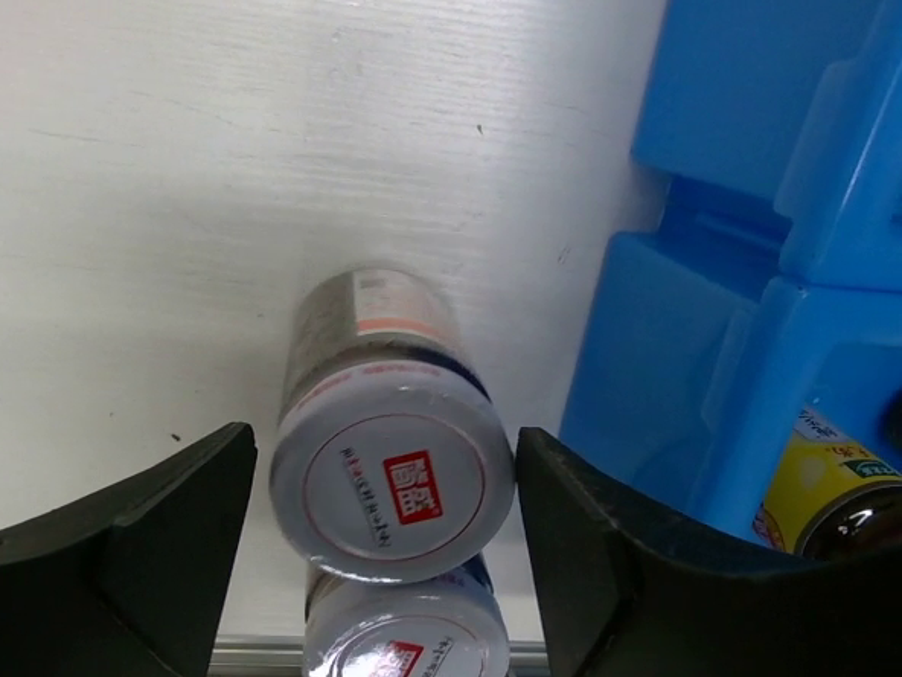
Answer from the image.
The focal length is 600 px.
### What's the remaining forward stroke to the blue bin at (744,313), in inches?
about 0.4 inches

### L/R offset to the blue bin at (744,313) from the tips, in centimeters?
7.9 centimeters to the right

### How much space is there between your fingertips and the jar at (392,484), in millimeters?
about 12 millimeters

